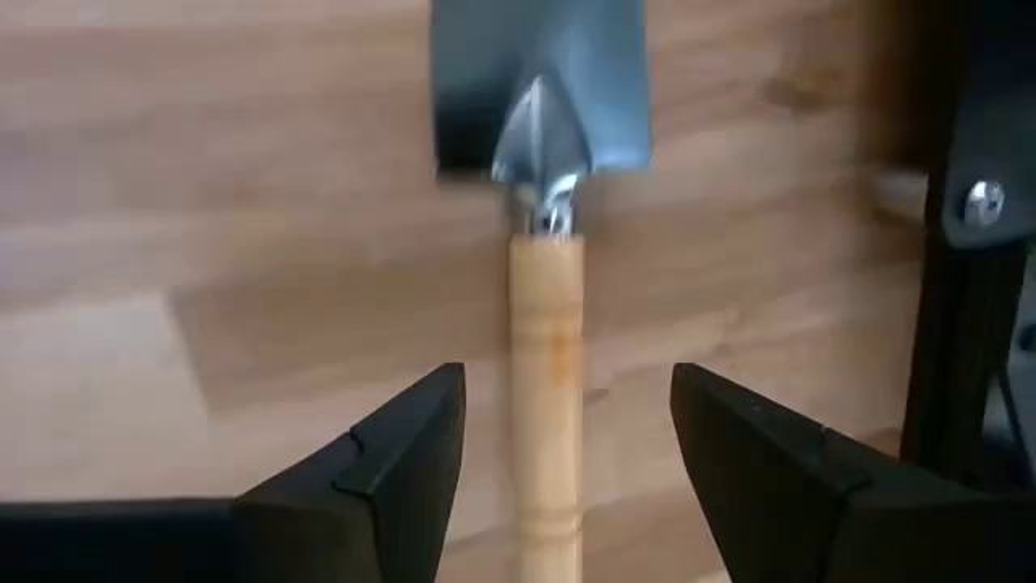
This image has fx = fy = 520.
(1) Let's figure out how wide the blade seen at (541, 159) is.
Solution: 0.019 m
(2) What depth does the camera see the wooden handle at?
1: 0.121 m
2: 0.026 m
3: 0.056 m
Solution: 1
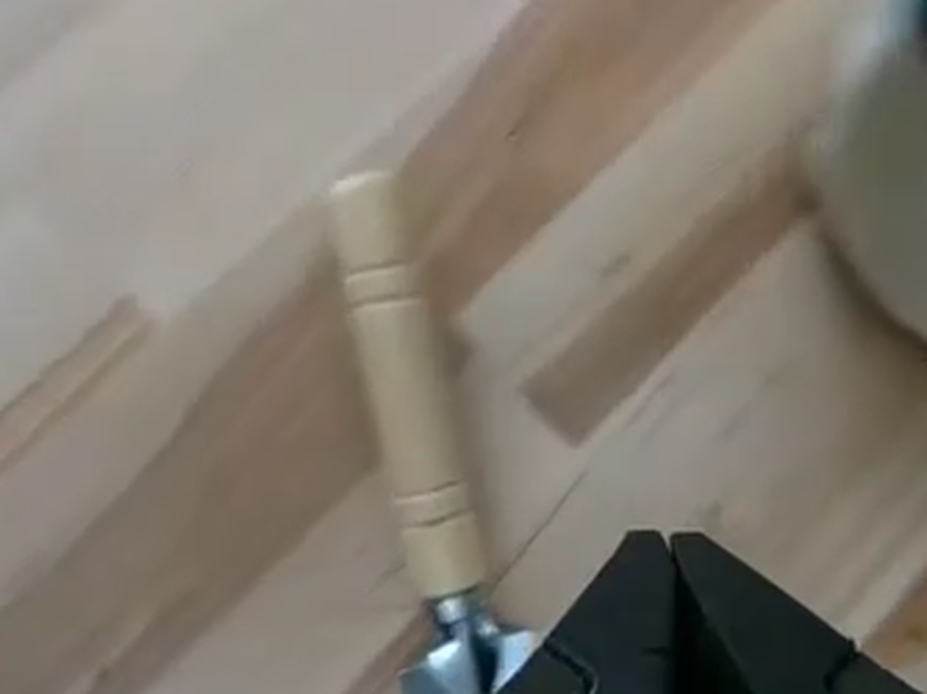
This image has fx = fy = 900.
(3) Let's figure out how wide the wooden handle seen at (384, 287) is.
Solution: 0.018 m
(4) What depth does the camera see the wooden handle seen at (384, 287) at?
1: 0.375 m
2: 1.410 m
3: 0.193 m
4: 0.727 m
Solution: 3
